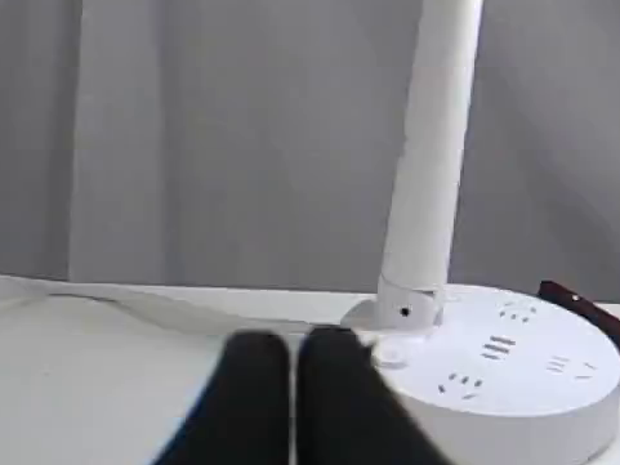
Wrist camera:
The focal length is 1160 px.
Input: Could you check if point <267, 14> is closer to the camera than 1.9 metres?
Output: Yes
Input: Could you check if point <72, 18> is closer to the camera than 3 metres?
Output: Yes
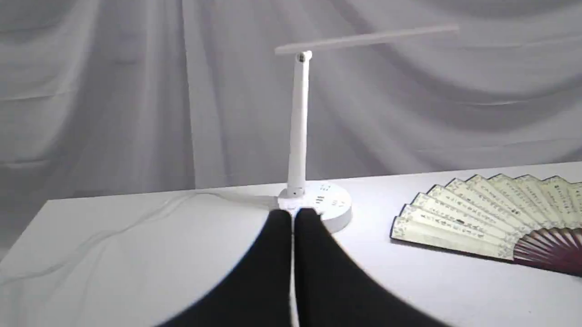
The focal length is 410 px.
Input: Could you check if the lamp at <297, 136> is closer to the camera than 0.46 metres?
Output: No
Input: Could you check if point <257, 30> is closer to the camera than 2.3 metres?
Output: Yes
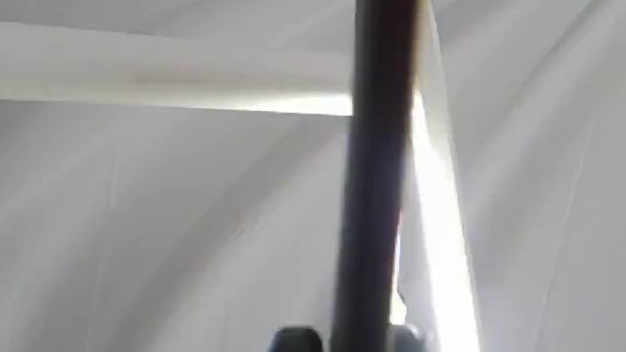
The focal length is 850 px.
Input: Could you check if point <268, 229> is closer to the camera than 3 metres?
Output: Yes
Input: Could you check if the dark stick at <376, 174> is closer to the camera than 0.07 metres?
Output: No
